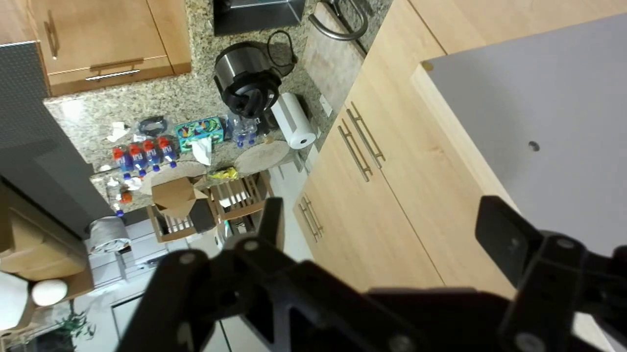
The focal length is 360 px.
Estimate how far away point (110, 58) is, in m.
1.497
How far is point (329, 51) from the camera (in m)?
1.460
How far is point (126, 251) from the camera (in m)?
4.542
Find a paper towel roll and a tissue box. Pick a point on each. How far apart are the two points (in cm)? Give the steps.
Paper towel roll: pixel (297, 130), depth ≈ 186.1 cm
Tissue box: pixel (203, 128), depth ≈ 183.1 cm
Offset across the image ≈ 47.5 cm
Depth offset = 186.1 - 183.1 = 3.0 cm
Straight-line distance = √(offset across the image² + depth offset²) = √(47.5² + 3.0²) = 47.6 cm
